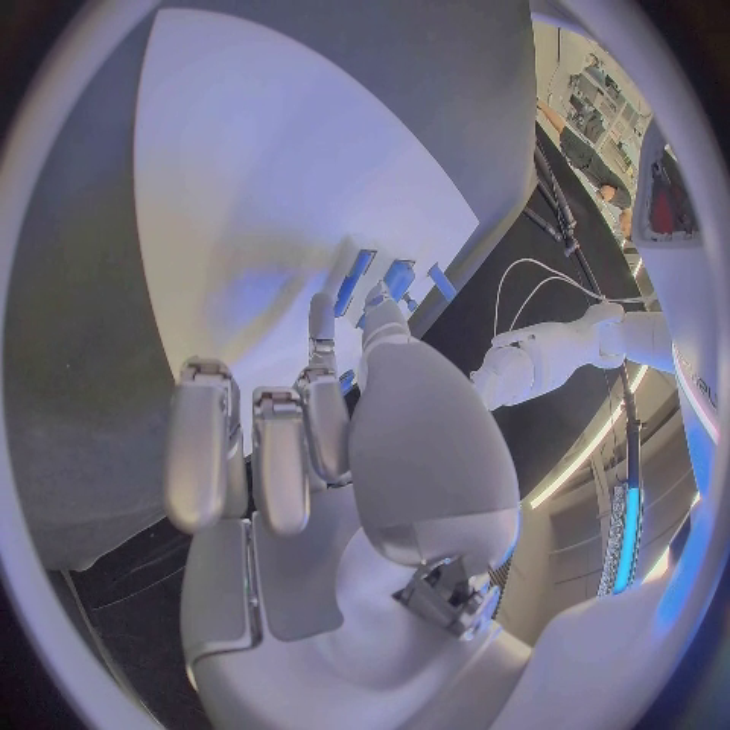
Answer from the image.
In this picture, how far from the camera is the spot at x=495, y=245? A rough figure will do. 21 in
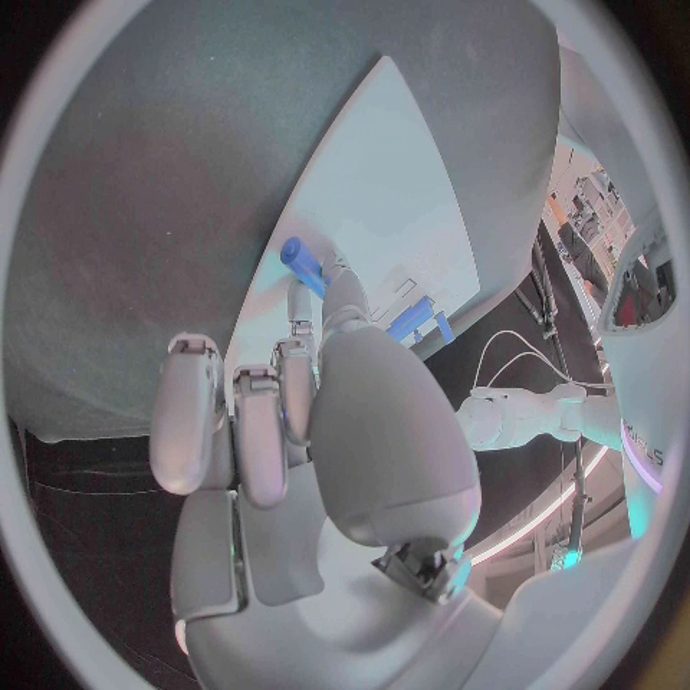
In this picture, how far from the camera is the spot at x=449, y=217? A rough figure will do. 5 in
